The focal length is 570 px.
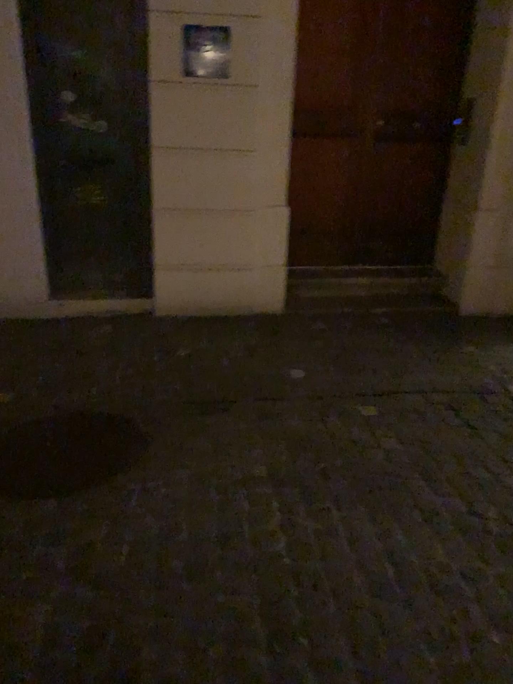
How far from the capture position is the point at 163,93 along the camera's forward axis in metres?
3.45

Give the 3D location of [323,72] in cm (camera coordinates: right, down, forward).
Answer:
(49, -190, 414)

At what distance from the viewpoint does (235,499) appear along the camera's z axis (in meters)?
2.14

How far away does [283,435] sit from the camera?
103 inches

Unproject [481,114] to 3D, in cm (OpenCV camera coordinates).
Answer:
(159, -155, 403)

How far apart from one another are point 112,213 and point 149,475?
7.41ft

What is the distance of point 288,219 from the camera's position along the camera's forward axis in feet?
14.7

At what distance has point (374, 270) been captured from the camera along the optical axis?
4.73m

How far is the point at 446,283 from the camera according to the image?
4492 millimetres

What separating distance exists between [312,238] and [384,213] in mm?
627

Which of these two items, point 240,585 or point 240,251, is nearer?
point 240,585

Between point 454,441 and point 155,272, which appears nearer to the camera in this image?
point 454,441

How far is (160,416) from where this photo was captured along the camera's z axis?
2760 millimetres

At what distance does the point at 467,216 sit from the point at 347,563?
3139 millimetres

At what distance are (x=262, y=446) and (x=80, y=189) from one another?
232 centimetres

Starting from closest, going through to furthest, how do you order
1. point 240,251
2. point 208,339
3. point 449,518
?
point 449,518, point 208,339, point 240,251

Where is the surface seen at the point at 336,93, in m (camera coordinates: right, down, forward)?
(0.60, -1.78, 4.20)

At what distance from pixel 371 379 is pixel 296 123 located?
6.90 feet

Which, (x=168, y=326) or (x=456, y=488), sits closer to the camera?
(x=456, y=488)

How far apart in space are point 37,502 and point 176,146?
2.35m

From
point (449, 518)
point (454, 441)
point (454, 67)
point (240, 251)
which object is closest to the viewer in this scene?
point (449, 518)

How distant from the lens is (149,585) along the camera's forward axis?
5.62 feet

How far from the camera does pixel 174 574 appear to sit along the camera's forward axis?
1.75 metres
